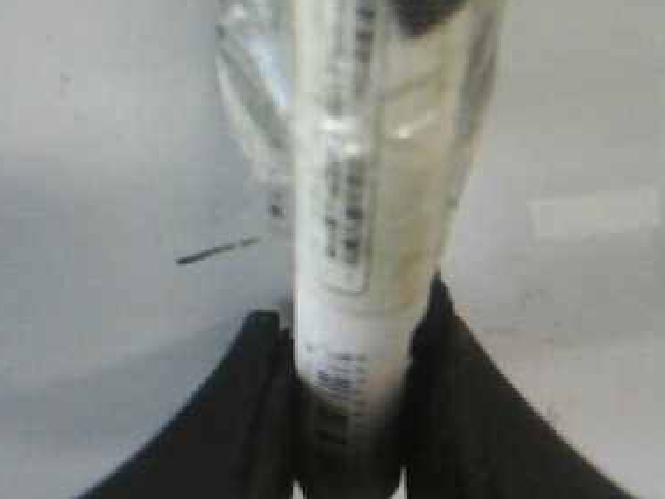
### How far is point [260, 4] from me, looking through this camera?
I'd estimate 88 mm.

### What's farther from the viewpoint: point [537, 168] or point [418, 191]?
Point [537, 168] is further away.

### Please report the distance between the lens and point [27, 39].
98 mm or so.

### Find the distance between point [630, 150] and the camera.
It's 114 mm away.

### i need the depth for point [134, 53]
Depth: 100 mm.

